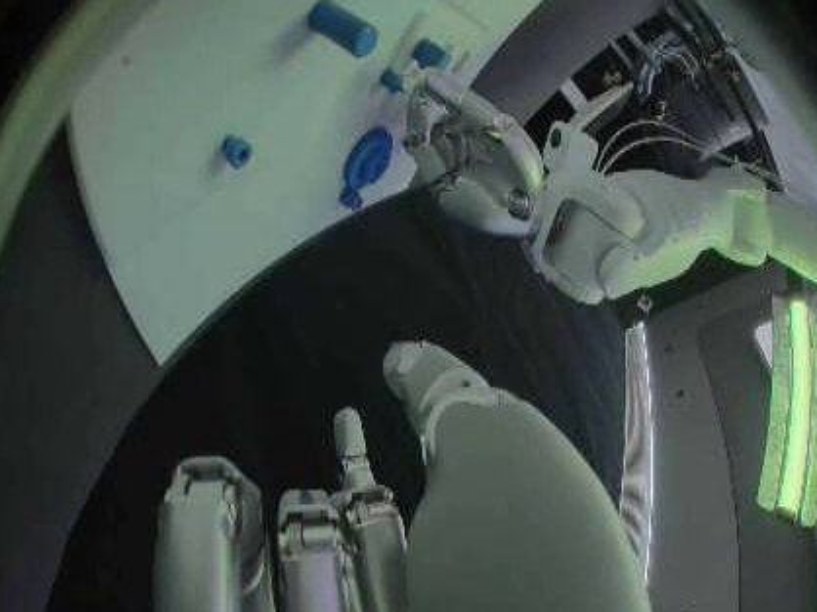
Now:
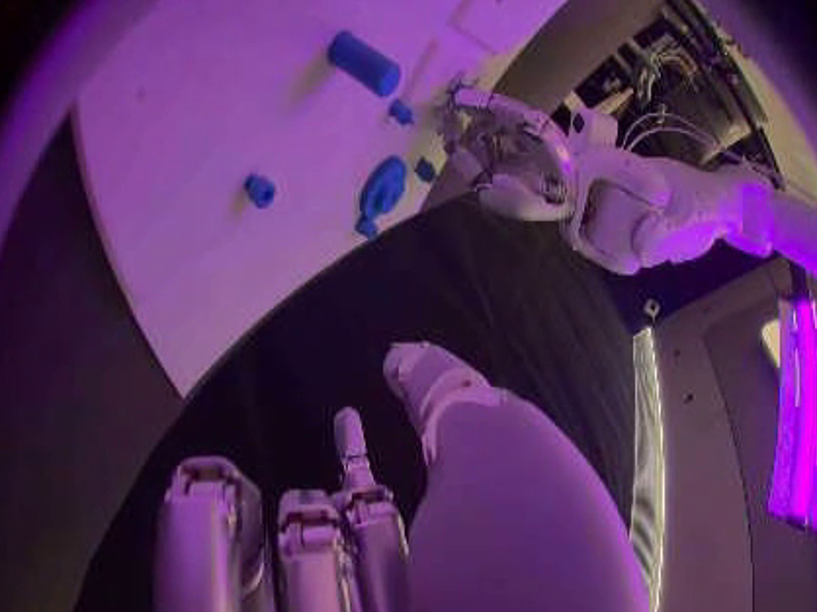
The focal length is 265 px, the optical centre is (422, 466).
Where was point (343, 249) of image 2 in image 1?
[327, 219]
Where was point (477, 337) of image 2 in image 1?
[468, 322]
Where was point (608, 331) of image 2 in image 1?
[600, 324]
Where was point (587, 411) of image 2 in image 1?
[577, 402]
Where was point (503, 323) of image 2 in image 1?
[494, 309]
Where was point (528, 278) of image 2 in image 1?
[521, 266]
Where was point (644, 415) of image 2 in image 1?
[634, 409]
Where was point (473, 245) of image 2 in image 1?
[466, 230]
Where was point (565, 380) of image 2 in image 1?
[556, 369]
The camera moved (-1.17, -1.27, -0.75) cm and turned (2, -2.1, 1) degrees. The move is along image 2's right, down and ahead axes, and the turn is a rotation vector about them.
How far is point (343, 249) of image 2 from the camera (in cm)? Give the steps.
In image 1: (327, 219)
Lens distortion: too large to triangulate
Depth by eye ≈ 26.2 cm
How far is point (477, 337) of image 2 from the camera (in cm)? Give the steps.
In image 1: (468, 322)
Lens distortion: too large to triangulate
Depth by eye ≈ 95.8 cm
